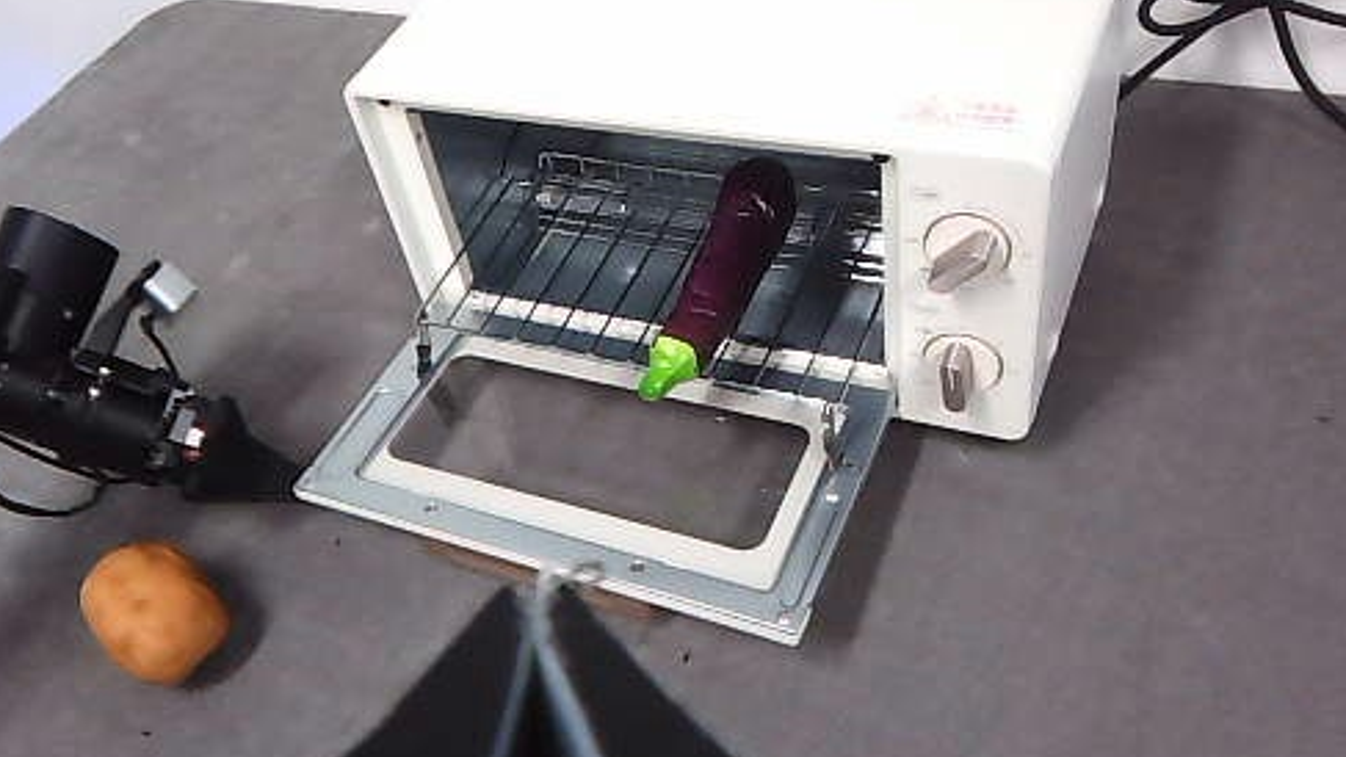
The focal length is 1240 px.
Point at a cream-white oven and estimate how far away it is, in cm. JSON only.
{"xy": [797, 17], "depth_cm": 61.8}
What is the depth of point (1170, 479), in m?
0.631
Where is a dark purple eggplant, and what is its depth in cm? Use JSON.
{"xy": [739, 250], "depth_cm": 64.5}
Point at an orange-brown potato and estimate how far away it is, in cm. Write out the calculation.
Pixel: (153, 614)
Edge pixels: (109, 550), (197, 667)
Apparent span = sqrt((197 - 109)^2 + (667 - 550)^2) = 146 px
Physical span: about 8.0 cm
Depth = focal length * physical span / apparent span = 1240 * 8.0 / 146 = 67.9 cm
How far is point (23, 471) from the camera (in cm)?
80.0
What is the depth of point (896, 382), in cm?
64.2
